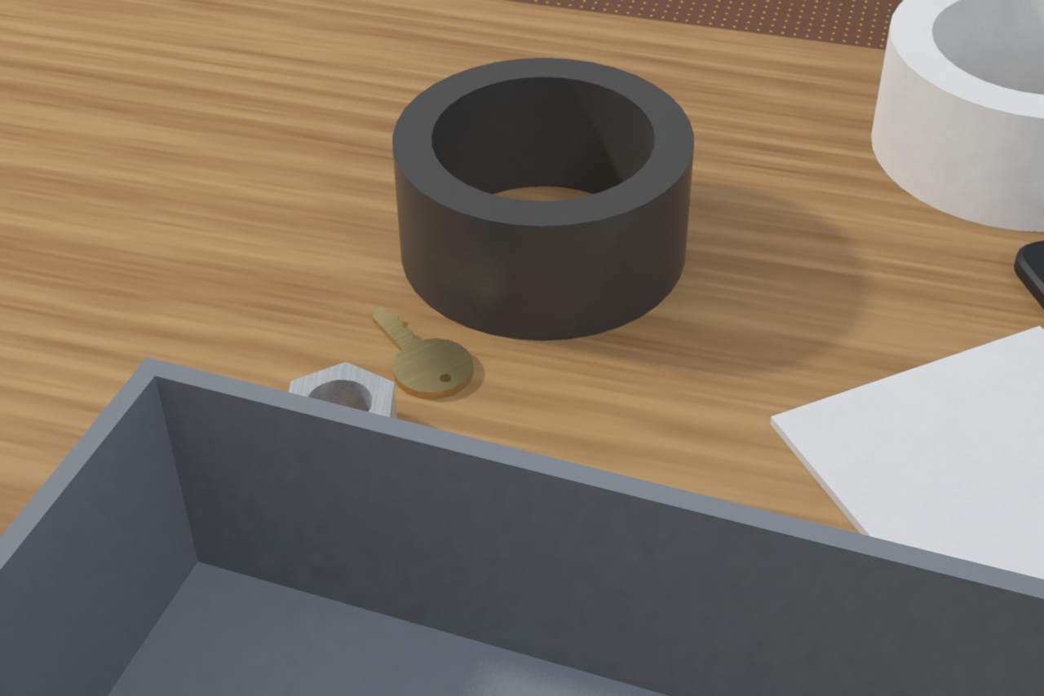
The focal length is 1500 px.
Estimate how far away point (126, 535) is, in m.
0.386
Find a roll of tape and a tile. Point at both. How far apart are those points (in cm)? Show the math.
Roll of tape: pixel (550, 243), depth ≈ 47.7 cm
Tile: pixel (939, 454), depth ≈ 45.8 cm
Gap in the image plane ≈ 13.5 cm
Depth gap = 47.7 - 45.8 = 1.9 cm
Distance = sqrt(gap in the image plane^2 + depth gap^2) = sqrt(13.5^2 + 1.9^2) = 13.6 cm
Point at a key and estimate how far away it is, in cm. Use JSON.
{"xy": [425, 361], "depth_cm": 49.2}
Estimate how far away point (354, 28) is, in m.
0.663
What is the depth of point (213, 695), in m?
0.395
